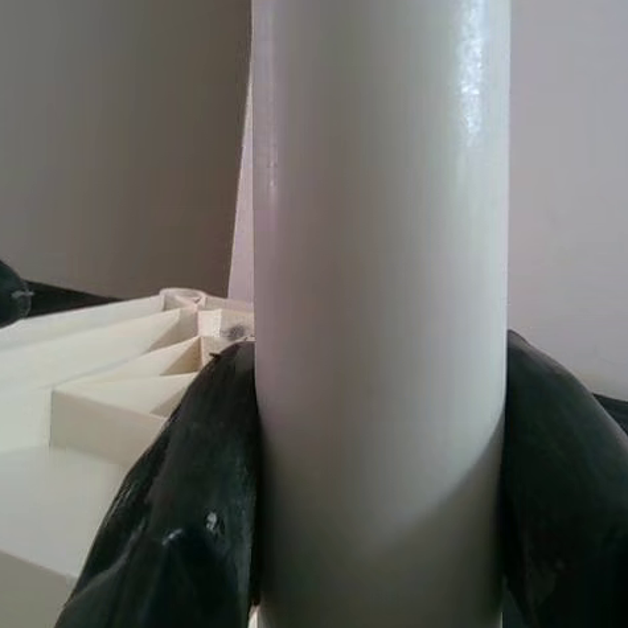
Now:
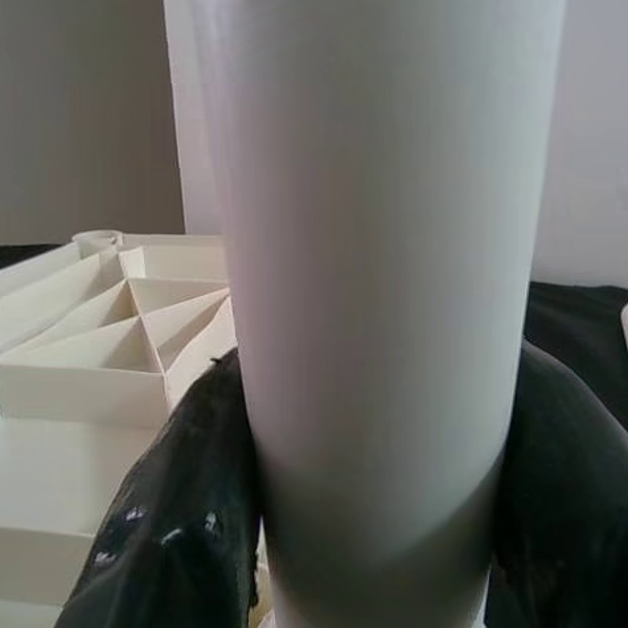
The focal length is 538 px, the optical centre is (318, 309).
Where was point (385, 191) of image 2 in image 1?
out of view
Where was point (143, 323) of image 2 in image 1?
hidden
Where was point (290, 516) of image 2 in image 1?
on the gripper
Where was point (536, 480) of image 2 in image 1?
on the gripper
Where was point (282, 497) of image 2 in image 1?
on the gripper
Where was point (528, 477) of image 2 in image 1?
on the gripper
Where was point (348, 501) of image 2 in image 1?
moved
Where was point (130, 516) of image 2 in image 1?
on the gripper
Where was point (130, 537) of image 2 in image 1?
on the gripper
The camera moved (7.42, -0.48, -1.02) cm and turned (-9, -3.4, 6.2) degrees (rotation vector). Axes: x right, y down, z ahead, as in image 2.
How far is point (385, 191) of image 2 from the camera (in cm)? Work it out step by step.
Same point in image 1: out of view, so can't triangulate
Depth by eye ~ 5.2 cm
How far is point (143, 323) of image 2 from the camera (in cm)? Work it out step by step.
Same point in image 1: hidden, so can't triangulate
Depth by eye ~ 30.6 cm
